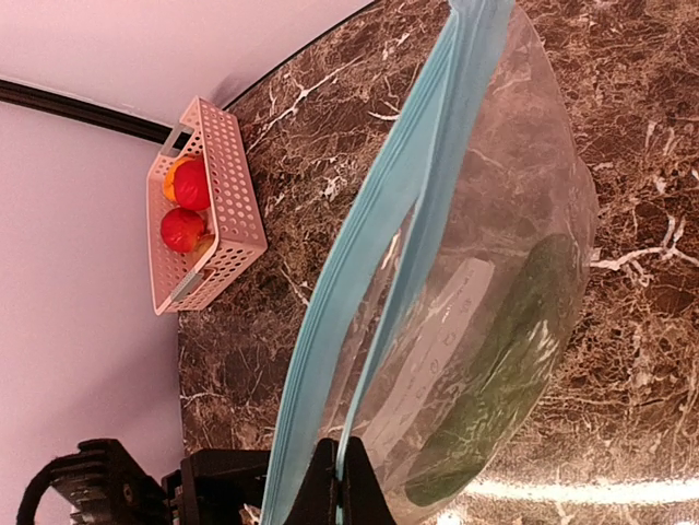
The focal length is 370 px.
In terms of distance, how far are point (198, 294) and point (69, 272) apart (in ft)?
0.920

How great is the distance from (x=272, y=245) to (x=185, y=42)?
361mm

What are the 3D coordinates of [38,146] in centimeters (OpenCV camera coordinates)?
(-56.1, -21.8, 51.9)

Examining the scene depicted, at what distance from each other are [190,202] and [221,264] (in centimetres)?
14.8

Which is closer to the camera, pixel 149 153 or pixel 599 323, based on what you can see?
pixel 599 323

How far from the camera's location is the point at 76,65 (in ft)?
1.557

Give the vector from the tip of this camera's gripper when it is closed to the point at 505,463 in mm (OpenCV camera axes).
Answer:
(131, 106, 155)

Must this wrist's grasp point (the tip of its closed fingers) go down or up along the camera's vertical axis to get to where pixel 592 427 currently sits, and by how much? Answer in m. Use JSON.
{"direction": "down", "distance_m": 0.066}

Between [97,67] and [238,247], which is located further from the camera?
[97,67]

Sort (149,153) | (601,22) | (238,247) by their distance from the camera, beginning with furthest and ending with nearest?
(149,153) > (238,247) > (601,22)

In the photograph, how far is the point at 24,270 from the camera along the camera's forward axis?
48.2 centimetres

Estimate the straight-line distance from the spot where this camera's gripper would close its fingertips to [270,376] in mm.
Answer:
374

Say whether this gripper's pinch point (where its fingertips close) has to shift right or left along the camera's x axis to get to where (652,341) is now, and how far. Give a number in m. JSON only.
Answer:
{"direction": "right", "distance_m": 0.215}

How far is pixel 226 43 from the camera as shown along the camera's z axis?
1.651ft

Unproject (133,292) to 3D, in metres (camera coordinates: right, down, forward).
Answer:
(-0.391, 0.056, 0.638)

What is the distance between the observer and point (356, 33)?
0.420 metres

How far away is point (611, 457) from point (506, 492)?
0.292 ft

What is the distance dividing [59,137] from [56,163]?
5.6 centimetres

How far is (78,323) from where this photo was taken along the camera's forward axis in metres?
0.544

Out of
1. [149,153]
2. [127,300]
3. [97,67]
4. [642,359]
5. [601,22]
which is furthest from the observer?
[149,153]

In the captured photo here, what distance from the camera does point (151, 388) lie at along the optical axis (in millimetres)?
623

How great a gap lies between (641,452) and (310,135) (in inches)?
18.48

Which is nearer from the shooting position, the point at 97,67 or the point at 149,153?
the point at 97,67

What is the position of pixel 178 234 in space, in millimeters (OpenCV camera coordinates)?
(-252, -45, 549)

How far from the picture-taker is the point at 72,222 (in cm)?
56.3

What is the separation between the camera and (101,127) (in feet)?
2.043

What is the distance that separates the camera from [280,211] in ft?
1.542
